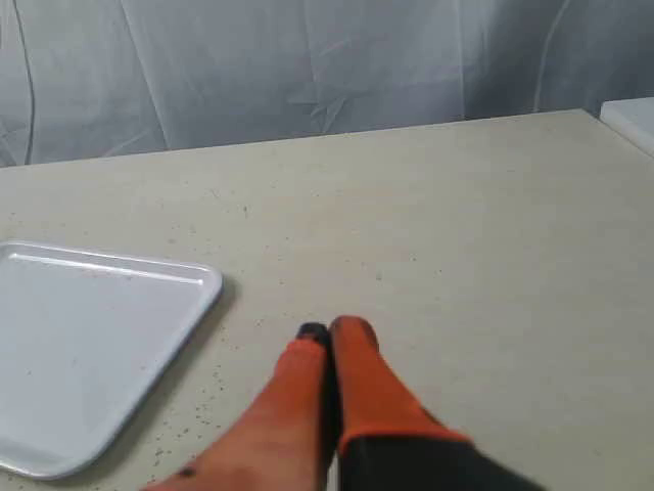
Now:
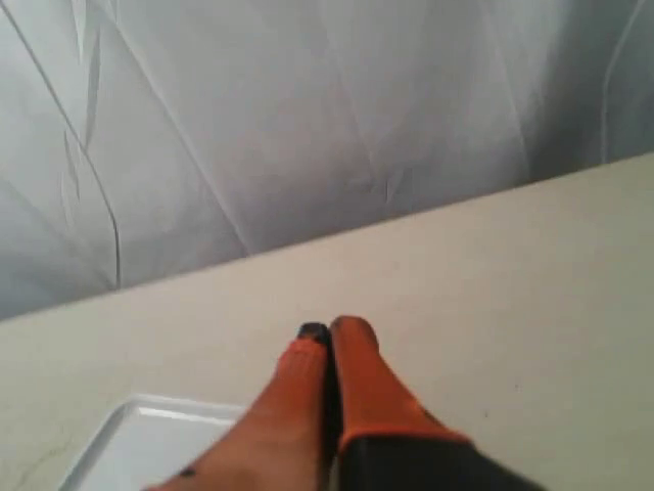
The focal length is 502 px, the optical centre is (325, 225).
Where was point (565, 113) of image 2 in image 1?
[506, 64]
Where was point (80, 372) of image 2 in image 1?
out of view
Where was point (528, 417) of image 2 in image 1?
[425, 273]
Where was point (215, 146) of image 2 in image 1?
[156, 28]
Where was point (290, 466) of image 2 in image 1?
on the gripper
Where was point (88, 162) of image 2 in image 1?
[15, 19]
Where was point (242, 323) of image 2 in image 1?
[153, 193]
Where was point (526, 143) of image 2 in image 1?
[466, 90]
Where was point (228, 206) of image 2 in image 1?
[160, 100]
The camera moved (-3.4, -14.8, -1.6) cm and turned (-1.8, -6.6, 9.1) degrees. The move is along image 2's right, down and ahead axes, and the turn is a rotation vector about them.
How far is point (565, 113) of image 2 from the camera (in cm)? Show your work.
Same point in image 1: (506, 64)
Lens distortion: small
Corrected for the turn = (506, 64) rotated by (1.8, 6.6, -9.1) degrees = (545, 5)
Shift in y = 5 - 113 = -108 px
Pixels from centre = 5 - 225 = -220 px
Depth = (focal length · move down - pixels from centre · move ahead) / shift = (502 · (-14.8) - (-220) · (-1.6)) / (-108) = (-7429.6 - 352) / (-108) = -7781.6 / (-108) = 72.1 cm
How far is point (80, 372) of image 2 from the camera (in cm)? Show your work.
Same point in image 1: out of view, so can't triangulate
Estimated depth ≈ 62.2 cm
